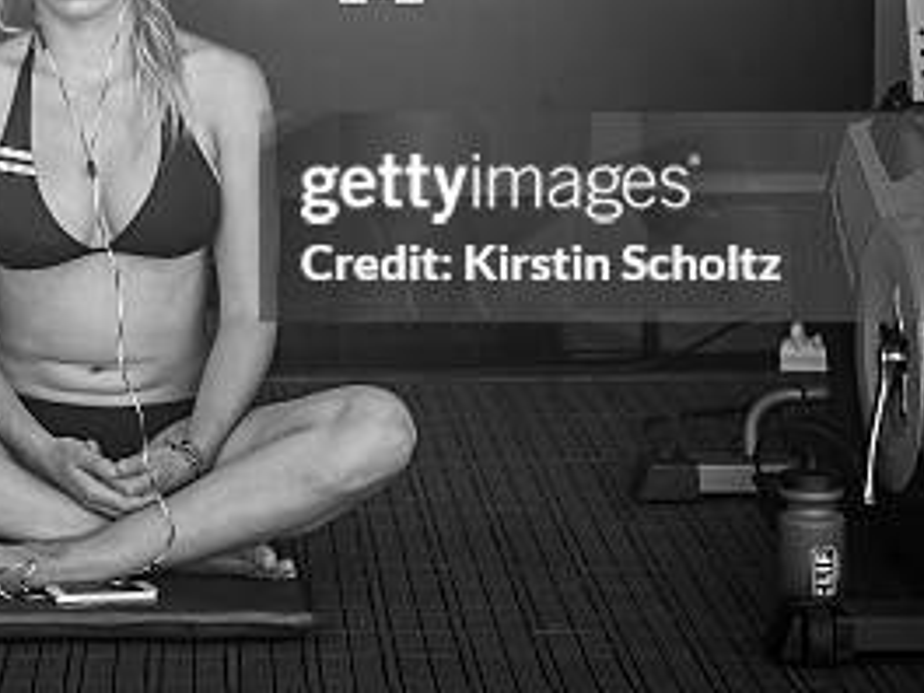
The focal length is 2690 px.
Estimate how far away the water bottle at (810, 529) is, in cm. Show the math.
Edge pixels: (808, 470), (808, 603)
Real span ≈ 15.4 cm
Apparent span = 603 − 470 = 133 px
Depth = focal length × real span / apparent span = 2690 × 15.4 / 133 = 311.5 cm
